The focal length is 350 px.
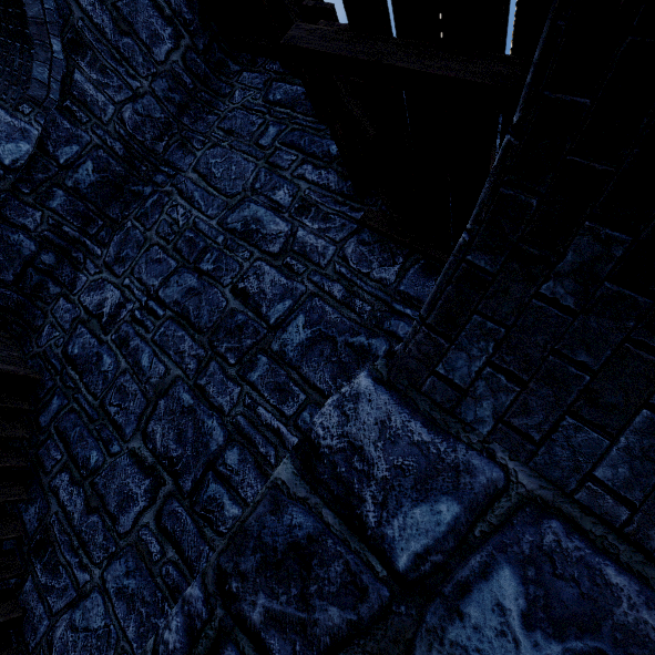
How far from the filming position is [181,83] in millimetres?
5774

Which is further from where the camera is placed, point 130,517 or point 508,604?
point 130,517

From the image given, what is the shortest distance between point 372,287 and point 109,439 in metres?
3.64

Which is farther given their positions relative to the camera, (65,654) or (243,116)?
(243,116)

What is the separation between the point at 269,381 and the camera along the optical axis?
12.4 feet

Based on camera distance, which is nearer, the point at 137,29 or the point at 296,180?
the point at 296,180

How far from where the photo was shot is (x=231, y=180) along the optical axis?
200 inches

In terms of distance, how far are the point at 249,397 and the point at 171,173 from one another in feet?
13.2

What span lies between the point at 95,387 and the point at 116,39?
4791 millimetres

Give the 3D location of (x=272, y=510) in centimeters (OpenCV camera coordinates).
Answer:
(-27, 89, 172)

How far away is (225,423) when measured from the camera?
3806 millimetres

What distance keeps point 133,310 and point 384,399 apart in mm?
4387

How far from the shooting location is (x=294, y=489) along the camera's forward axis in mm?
1707

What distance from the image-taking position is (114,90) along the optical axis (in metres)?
5.21

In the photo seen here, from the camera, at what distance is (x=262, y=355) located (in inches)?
155

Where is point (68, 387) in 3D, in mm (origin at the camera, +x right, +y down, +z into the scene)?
(-3549, 824, 4844)

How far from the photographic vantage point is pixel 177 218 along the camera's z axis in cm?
521

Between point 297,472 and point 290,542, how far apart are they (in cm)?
30

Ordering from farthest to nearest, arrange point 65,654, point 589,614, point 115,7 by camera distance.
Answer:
point 115,7 > point 65,654 > point 589,614

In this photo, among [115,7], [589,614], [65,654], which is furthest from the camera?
[115,7]

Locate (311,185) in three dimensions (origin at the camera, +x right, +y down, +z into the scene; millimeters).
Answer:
(-196, -1794, 4512)

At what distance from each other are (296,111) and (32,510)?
6.25 meters

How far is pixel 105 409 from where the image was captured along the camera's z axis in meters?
4.47
